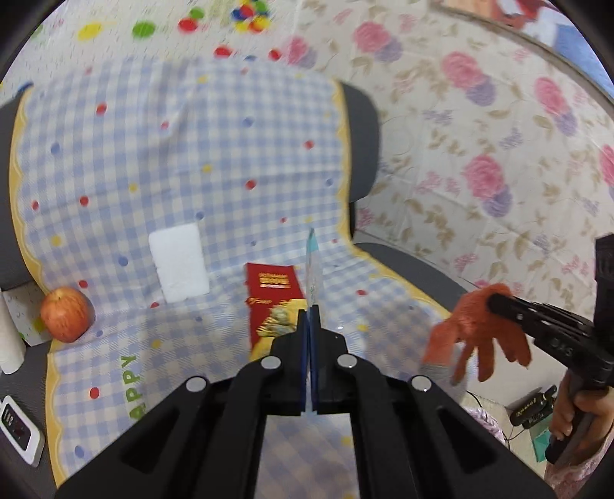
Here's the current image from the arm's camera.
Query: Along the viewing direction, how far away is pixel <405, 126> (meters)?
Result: 0.484 m
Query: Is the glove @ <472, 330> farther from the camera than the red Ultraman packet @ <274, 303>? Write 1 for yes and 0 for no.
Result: 0
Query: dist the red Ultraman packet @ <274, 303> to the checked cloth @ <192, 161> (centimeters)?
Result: 22.1 cm
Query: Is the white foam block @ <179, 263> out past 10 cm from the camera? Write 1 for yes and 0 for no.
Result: 1
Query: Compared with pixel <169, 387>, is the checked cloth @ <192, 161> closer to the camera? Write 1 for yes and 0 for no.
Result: 0
